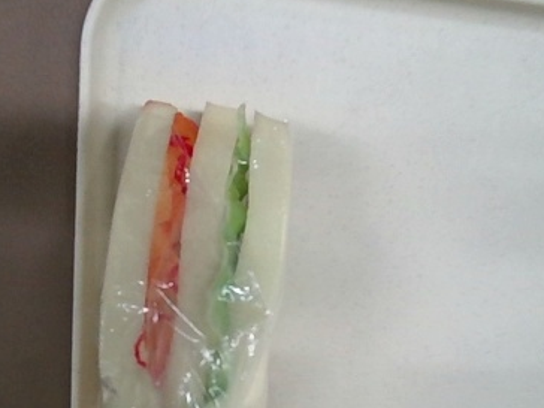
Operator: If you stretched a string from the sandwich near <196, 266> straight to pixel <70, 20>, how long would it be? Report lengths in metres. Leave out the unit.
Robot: 0.107
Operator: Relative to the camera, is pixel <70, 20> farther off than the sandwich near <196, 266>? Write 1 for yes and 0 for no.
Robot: 1
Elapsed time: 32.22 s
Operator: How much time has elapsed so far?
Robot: The elapsed time is 32.22 s.
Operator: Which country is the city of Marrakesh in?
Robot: Morocco
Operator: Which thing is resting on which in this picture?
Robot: A sandwich in clear plastic is resting on a white tray.
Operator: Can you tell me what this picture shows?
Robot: It shows a plastic-wrapped sandwich with red-orange and green fillings lying on the left side of a white tray.
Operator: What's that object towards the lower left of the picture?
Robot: It is a sandwich wrapped in clear plastic.
